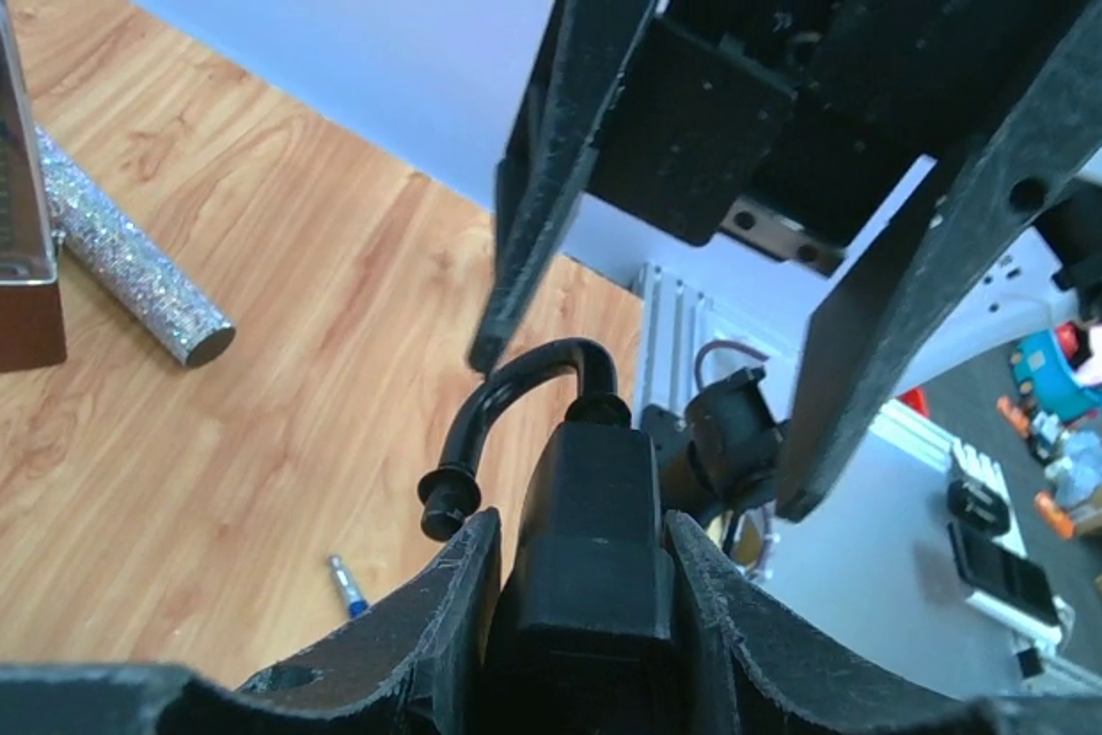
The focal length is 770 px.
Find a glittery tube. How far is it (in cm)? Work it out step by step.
Position in the image: (139, 274)
Edges: (93, 276), (140, 230)
Size in the image = √((140 − 93)² + (276 − 230)²) = 66 px
Real size ≈ 4.0 cm
Depth = focal length × real size / size in the image = 770 × 4.0 / 66 = 46.7 cm
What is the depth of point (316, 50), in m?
0.713
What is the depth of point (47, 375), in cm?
43.6
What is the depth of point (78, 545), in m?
0.397
